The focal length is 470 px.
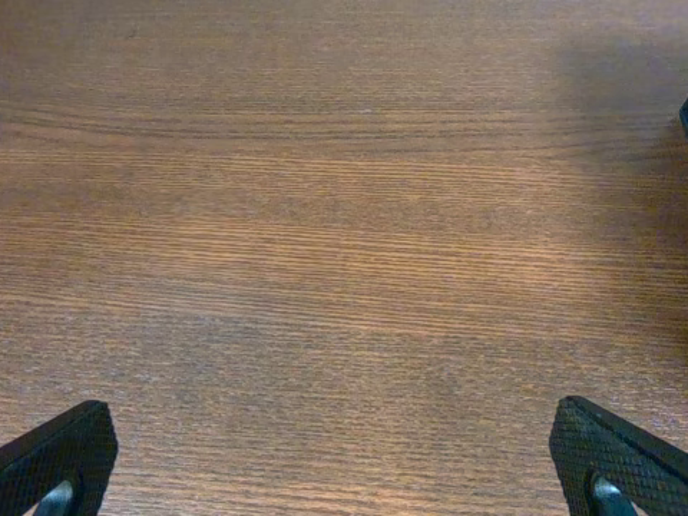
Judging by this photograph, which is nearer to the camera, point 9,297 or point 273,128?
point 9,297

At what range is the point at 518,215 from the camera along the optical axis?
9.05 inches

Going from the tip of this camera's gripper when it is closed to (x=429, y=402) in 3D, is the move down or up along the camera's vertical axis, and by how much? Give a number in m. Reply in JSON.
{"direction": "down", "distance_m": 0.024}

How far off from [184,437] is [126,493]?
28mm

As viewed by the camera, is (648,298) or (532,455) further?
(648,298)

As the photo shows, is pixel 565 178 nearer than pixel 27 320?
No

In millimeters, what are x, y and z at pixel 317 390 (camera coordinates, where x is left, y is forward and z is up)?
(11, 192, -55)

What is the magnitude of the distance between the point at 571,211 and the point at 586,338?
0.07m

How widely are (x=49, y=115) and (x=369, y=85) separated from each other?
198 millimetres

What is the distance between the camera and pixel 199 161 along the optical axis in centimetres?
25.8

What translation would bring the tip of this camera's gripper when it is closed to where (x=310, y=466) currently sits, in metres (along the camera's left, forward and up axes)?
(0.011, 0.083, -0.046)

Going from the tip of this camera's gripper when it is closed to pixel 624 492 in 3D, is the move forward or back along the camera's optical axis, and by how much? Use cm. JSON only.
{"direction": "back", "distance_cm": 2.1}

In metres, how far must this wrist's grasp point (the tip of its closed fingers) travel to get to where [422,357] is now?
0.11

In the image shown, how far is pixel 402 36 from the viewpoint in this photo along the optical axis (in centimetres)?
30.2

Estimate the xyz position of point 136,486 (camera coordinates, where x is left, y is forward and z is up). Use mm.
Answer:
(80, 178, -89)

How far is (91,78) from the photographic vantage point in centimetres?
29.8

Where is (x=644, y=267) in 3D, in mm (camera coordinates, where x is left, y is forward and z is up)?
(-137, 213, -4)

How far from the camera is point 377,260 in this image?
0.727 feet

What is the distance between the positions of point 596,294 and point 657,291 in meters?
0.03

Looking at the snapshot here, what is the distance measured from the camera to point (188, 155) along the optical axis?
261 mm

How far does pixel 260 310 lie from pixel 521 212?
13.5 cm

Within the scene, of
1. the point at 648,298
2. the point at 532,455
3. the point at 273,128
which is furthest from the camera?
the point at 273,128

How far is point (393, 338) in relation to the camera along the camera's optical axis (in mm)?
202

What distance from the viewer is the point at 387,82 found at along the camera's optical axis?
28.1 cm

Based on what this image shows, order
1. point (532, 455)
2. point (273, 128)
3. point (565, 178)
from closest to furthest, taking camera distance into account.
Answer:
point (532, 455), point (565, 178), point (273, 128)

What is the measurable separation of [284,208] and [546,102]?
0.16 meters

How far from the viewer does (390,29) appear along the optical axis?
1.003 ft
